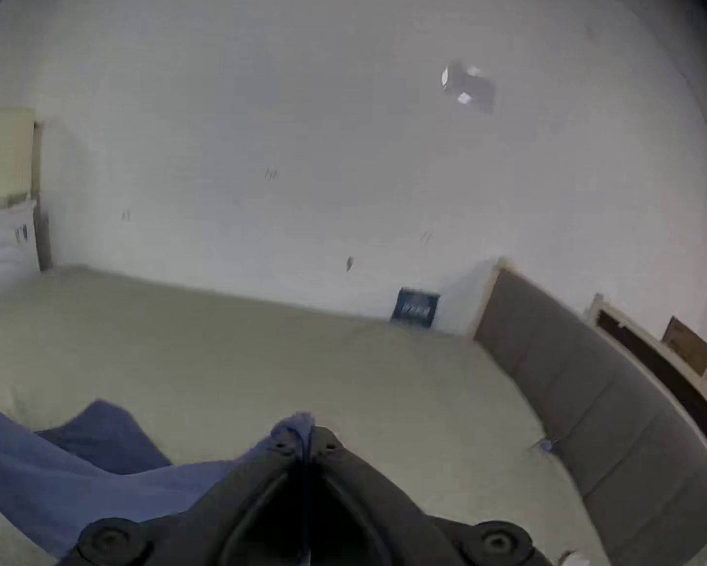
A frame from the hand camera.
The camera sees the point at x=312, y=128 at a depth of 90.2 cm.
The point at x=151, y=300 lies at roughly 92.0 cm from the camera.
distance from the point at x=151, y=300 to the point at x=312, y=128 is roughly 92.3 cm
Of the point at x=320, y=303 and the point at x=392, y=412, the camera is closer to the point at x=392, y=412.
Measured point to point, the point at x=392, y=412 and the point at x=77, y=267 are 154.3 cm apart.
